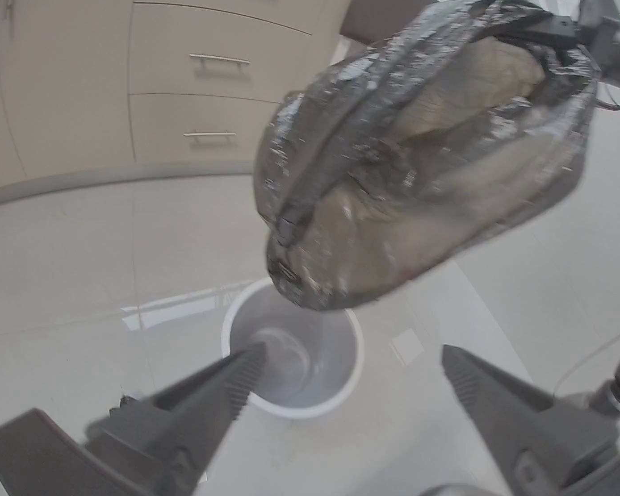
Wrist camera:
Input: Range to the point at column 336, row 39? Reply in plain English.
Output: About 0.505 m from the camera.
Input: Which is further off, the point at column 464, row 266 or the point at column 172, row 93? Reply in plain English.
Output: The point at column 464, row 266 sits farther back.
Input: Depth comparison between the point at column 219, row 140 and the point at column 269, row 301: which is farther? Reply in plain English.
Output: I think the point at column 219, row 140.
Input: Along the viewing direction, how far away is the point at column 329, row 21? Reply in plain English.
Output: It's about 0.452 m away.
